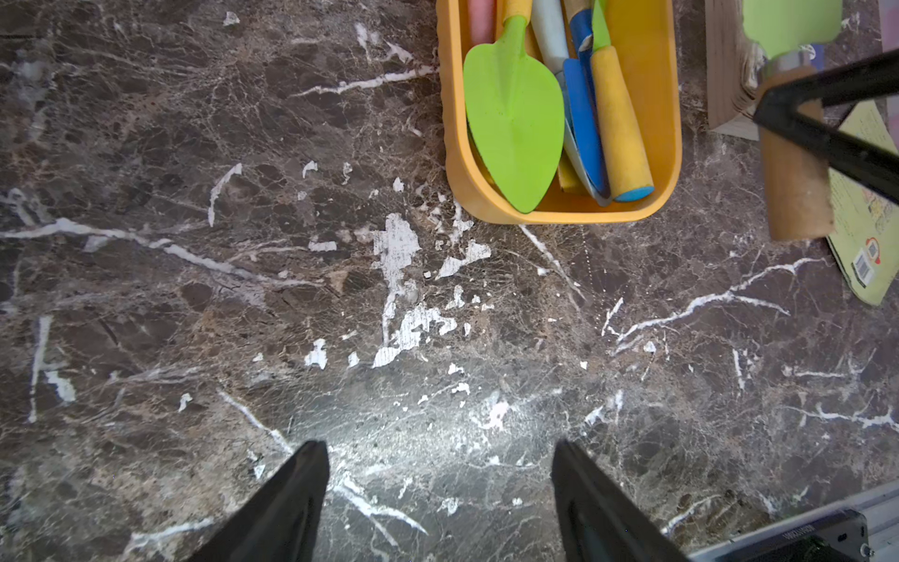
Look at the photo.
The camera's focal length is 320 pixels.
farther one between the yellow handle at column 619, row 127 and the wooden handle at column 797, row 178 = the yellow handle
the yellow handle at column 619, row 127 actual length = 4.0 inches
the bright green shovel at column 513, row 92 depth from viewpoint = 8.1 inches
